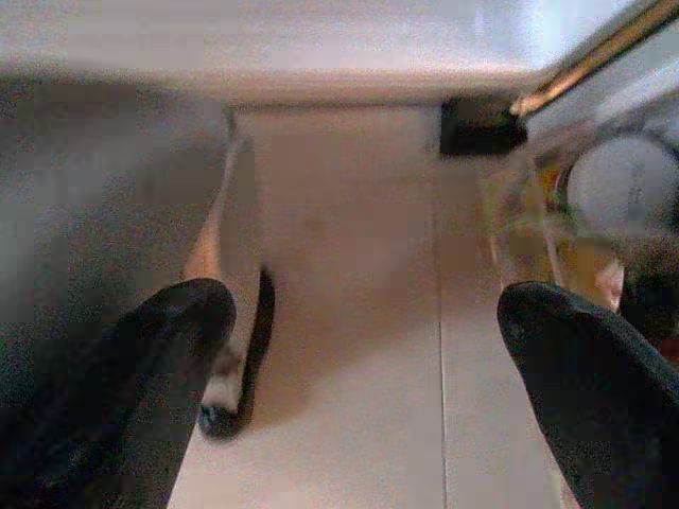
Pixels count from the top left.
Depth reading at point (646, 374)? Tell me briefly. About 0.062 m from the camera.
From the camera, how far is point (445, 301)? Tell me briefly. Maybe 0.532 m.
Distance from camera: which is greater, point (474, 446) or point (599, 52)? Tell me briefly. Point (474, 446), by depth.
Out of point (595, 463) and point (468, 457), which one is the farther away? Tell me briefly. Probably point (468, 457).
